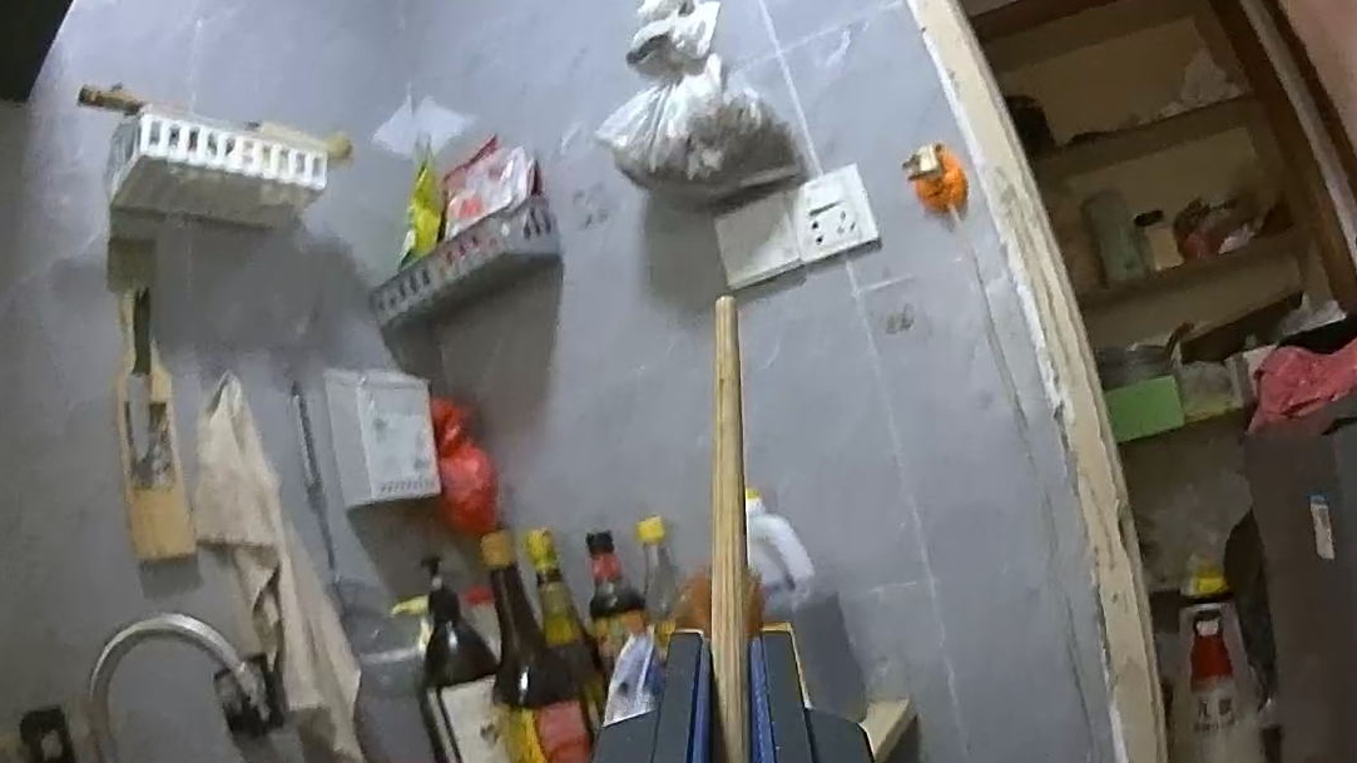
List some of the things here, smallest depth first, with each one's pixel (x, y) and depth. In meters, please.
white plastic basket: [162, 162], 0.581 m
white plastic container: [778, 559], 0.734 m
dark glass bottle: [563, 628], 0.806 m
dark glass bottle: [617, 610], 0.843 m
red plastic bag: [469, 495], 0.911 m

